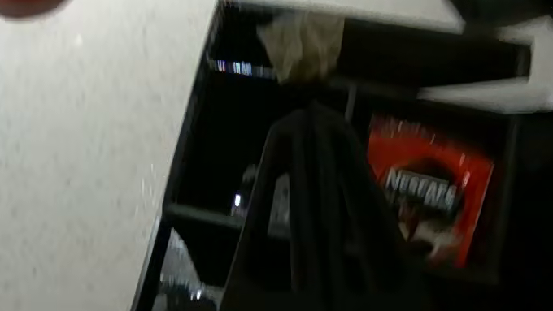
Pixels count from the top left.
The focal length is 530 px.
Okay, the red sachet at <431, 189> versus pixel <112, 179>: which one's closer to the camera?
red sachet at <431, 189>

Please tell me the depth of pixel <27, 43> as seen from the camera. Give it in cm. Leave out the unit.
39.3

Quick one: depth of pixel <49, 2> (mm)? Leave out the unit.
412

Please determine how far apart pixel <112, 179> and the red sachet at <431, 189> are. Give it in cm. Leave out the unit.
19.4

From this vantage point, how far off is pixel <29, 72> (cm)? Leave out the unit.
37.9

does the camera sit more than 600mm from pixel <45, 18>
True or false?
False.

